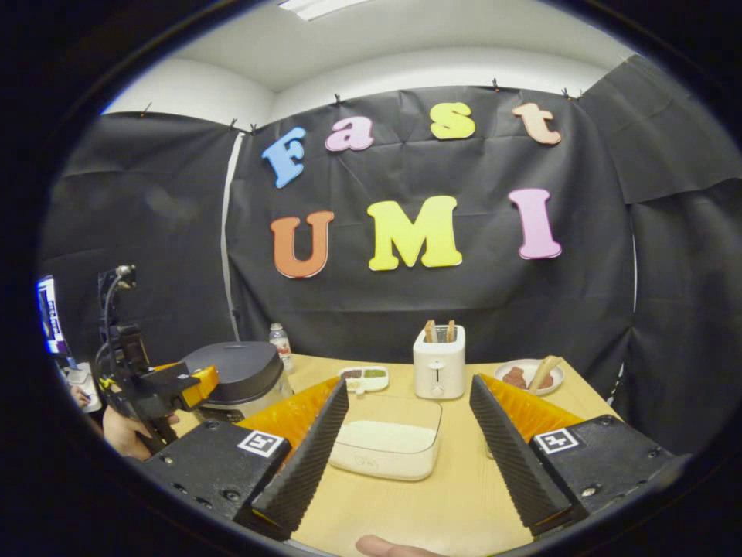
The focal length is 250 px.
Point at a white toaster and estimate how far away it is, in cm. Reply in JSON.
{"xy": [440, 357], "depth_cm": 55.7}
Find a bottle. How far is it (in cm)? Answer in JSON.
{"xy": [278, 335], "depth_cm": 71.7}
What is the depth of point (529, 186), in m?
0.818
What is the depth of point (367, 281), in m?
0.954
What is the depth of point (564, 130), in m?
0.756
